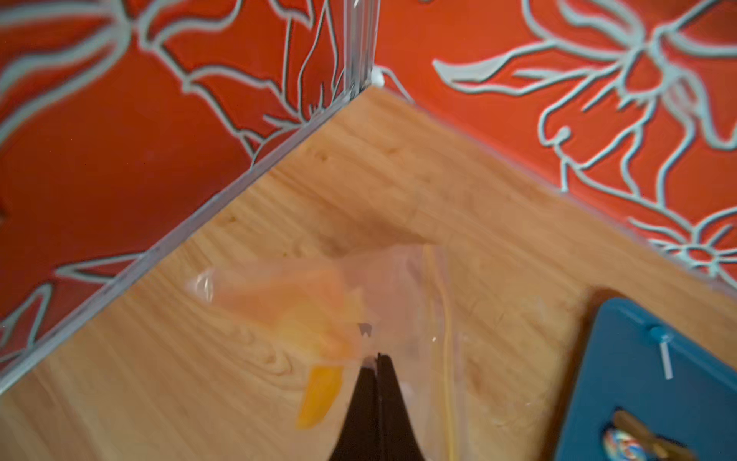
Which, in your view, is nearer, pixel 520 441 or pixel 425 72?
pixel 520 441

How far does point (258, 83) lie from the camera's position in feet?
0.958

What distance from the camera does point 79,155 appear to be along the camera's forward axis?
7.53 inches

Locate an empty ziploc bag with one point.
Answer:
[318,303]

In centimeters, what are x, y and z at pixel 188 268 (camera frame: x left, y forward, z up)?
(17.3, 24.1, -4.0)

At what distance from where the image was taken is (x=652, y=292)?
280mm

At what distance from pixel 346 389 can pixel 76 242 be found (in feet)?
0.840

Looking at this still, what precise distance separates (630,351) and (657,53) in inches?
10.18

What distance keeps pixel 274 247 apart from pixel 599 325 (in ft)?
1.082

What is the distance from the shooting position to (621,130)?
28.2cm

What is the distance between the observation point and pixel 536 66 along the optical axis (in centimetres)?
29.0

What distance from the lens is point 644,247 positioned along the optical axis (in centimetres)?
30.7

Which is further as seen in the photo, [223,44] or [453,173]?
[453,173]

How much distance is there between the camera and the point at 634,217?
32.9cm

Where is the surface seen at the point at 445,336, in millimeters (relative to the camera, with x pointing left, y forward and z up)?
(-67, 237, -97)

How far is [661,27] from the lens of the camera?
22.2 cm

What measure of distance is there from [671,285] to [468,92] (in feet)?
1.031

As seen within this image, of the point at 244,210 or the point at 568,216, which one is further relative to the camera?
the point at 568,216
